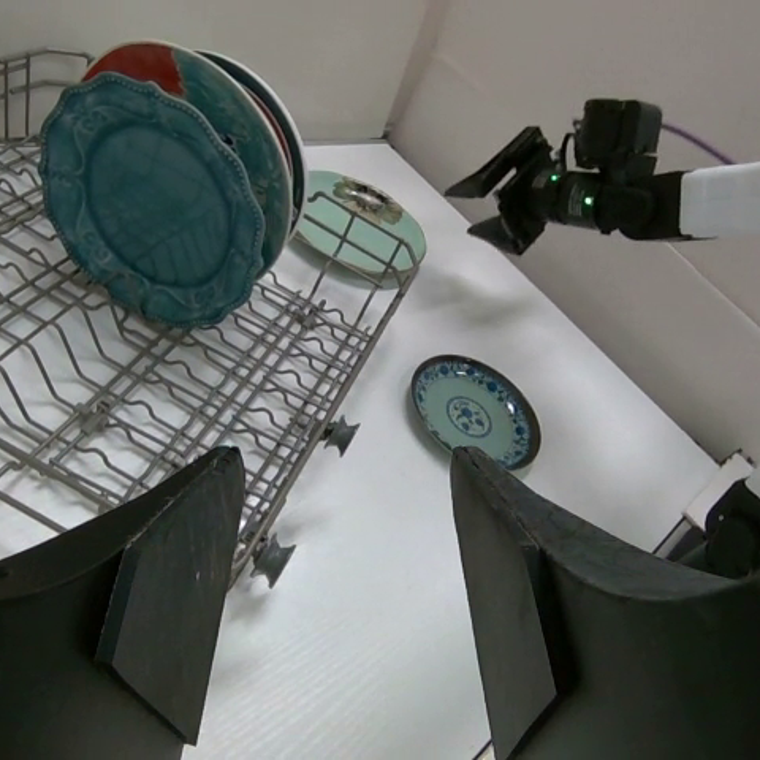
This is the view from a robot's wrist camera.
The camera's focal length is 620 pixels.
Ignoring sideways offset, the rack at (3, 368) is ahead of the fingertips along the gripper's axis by 22.8 centimeters.
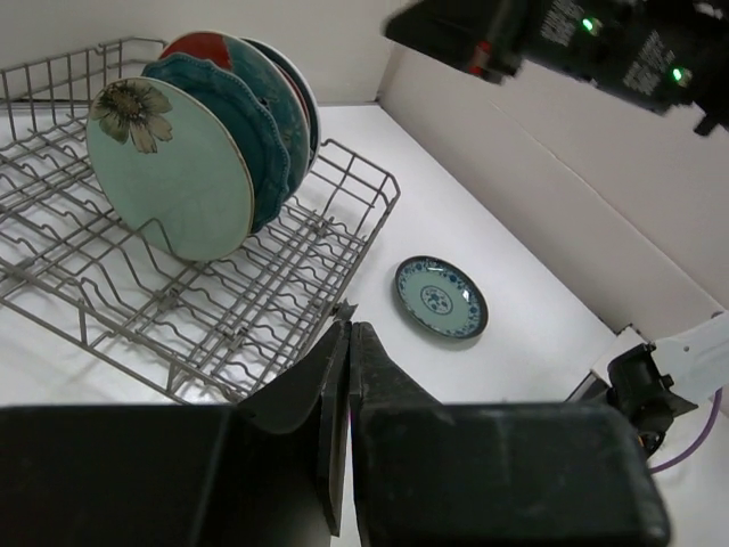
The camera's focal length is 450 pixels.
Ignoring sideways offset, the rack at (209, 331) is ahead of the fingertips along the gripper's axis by 17.2 centimeters.
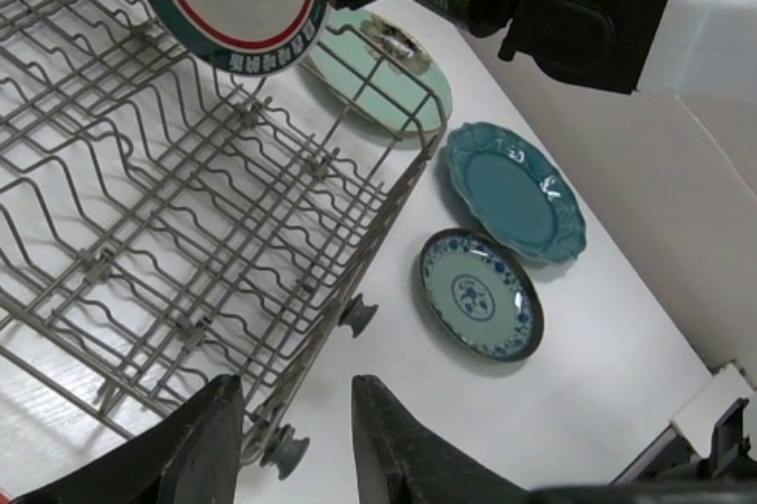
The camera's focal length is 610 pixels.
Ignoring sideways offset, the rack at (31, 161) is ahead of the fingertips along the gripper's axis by 29.8 centimeters.
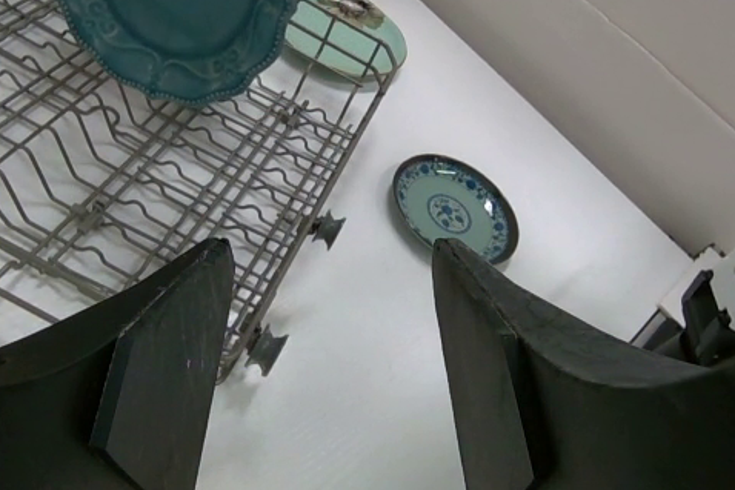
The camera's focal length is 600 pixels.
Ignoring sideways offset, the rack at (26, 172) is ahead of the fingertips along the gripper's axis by 22.9 centimeters.
